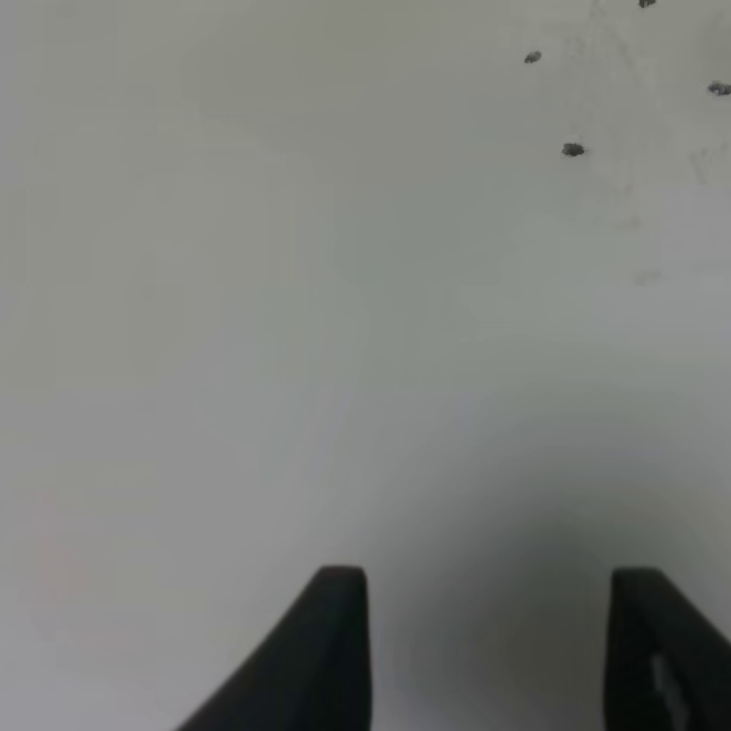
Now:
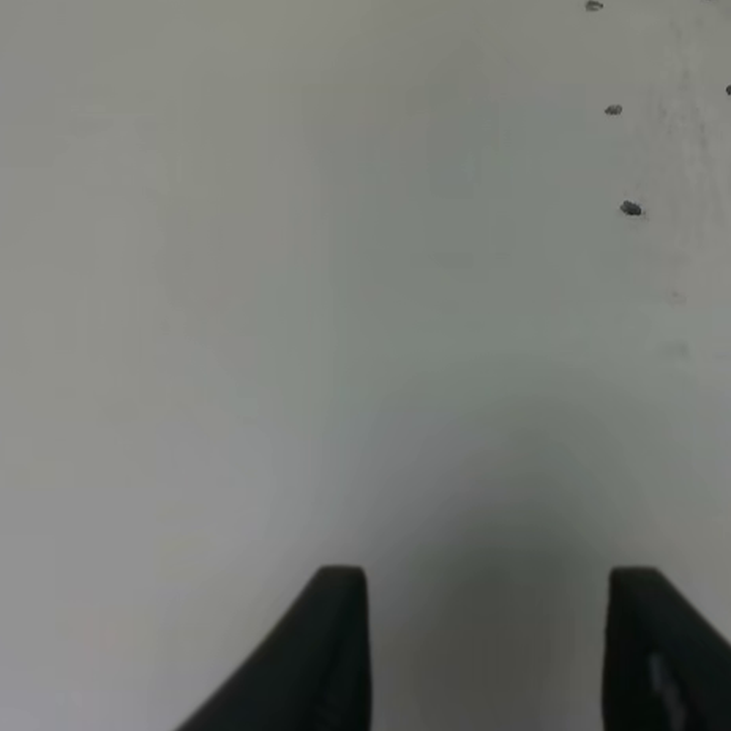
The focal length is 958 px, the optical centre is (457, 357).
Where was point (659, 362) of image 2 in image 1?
[634, 292]
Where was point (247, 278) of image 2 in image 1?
[216, 325]
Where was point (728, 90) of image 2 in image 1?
[641, 4]
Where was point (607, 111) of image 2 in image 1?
[526, 60]
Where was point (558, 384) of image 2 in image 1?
[539, 342]
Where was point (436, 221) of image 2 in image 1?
[384, 217]
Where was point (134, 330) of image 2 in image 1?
[123, 405]
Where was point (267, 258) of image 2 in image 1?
[231, 299]
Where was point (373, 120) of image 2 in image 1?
[301, 137]
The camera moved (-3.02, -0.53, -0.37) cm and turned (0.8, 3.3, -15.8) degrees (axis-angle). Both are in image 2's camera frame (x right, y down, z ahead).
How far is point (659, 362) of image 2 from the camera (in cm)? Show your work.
In image 1: (634, 292)
Lens distortion: small
Without the rotation = (634, 292) rotated by (-0.8, -3.3, 15.8) degrees = (587, 348)
Disparity in x = 587 - 659 = -72 px
Pixels from centre = 587 - 457 = 130 px
Depth = (focal length * move right - pixels from centre * move ahead) / disparity = (958 * (-3.02) - 130 * (-0.37)) / (-72) = (-2893.16 - (-48.1)) / (-72) = -2845.06 / (-72) = 39.5 cm
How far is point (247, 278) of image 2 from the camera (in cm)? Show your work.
In image 1: (216, 325)
Lens distortion: small
Without the rotation = (216, 325) rotated by (-0.8, -3.3, 15.8) degrees = (174, 265)
Disparity in x = 174 - 247 = -73 px
Pixels from centre = 174 - 457 = -283 px
Depth = (focal length * move right - pixels from centre * move ahead) / disparity = (958 * (-3.02) - (-283) * (-0.37)) / (-73) = (-2893.16 - 104.71) / (-73) = -2997.87 / (-73) = 41.1 cm
